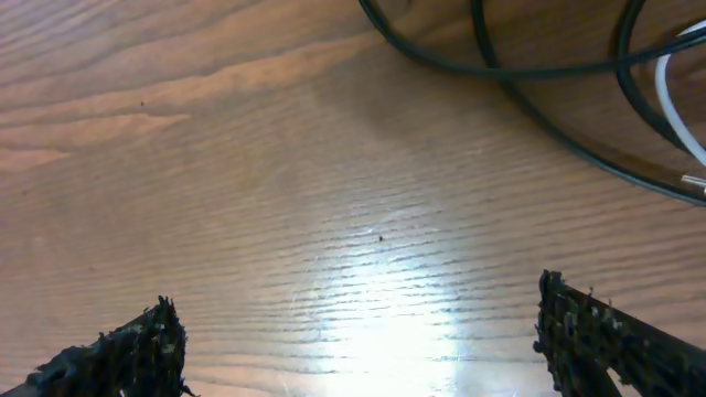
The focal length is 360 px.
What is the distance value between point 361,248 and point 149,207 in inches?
5.70

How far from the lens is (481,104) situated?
0.548ft

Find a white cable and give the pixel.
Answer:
(666,100)

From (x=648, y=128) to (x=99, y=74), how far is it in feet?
0.996

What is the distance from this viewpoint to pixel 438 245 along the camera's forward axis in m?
0.182

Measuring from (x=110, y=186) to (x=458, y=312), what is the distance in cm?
23.5

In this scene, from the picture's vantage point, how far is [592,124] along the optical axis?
6.09 inches

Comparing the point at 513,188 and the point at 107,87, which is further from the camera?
the point at 107,87

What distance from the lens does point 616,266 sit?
0.526ft

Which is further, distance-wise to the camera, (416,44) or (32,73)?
(32,73)

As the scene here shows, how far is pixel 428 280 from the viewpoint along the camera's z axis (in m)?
0.186

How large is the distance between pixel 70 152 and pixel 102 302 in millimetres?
110

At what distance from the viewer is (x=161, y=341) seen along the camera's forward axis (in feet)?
0.286

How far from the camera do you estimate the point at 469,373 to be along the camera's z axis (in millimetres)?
187

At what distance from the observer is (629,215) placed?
0.156 m

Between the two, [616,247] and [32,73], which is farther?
[32,73]

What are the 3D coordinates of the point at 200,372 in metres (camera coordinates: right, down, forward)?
(-0.101, 0.119, 0.241)

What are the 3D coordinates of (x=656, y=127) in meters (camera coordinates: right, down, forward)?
(0.127, -0.029, 0.147)
